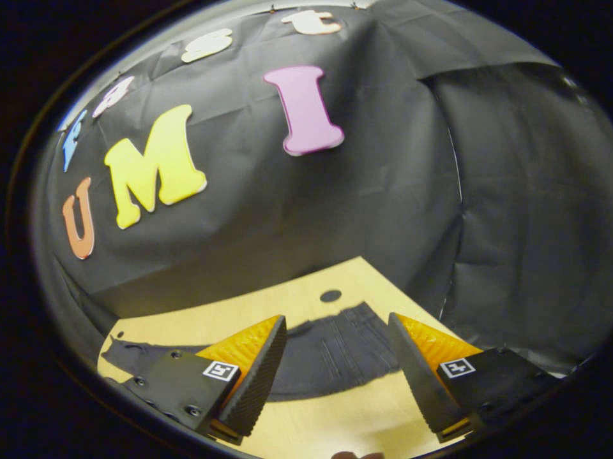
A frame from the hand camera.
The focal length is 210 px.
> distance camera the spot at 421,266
0.60 m or so.
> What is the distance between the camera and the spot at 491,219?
Its depth is about 0.47 m.
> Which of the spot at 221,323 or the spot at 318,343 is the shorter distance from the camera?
the spot at 318,343
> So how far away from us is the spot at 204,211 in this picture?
About 0.47 m.
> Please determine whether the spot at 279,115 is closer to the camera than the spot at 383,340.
Nope.
